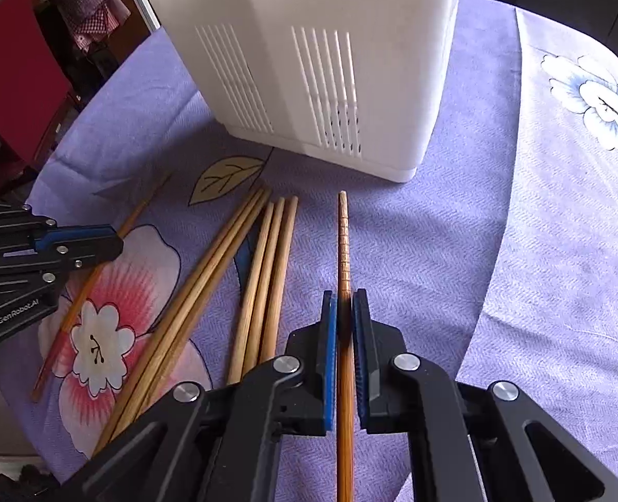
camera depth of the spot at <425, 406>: 0.061 m
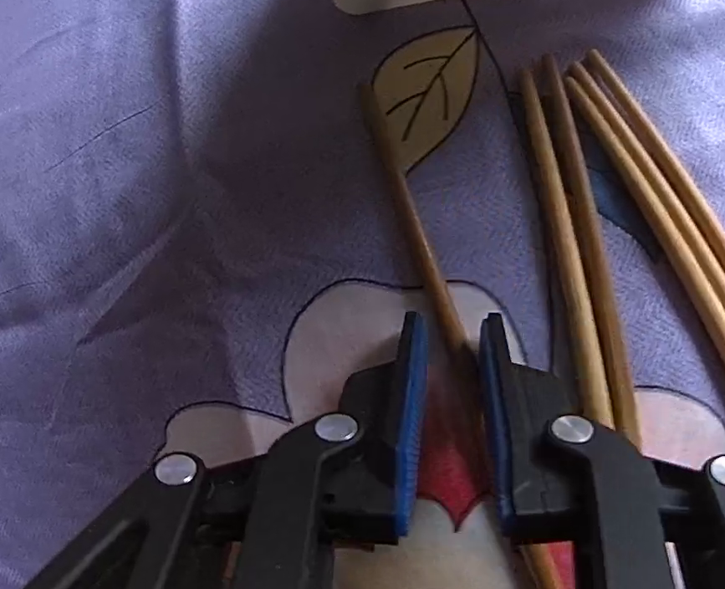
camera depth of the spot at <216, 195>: 0.144 m
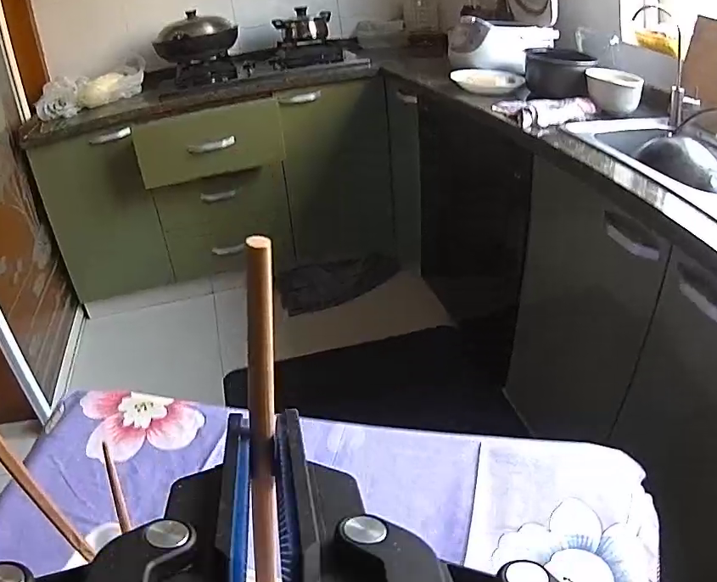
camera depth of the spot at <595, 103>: 1.117 m
